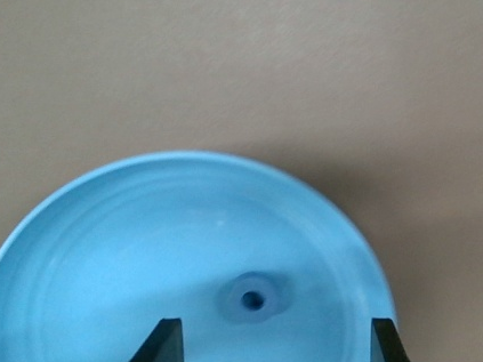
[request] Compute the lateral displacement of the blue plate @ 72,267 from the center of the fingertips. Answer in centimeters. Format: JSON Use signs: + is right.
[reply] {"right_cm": -10.2}
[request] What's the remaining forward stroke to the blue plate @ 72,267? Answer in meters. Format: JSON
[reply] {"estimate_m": 0.051}
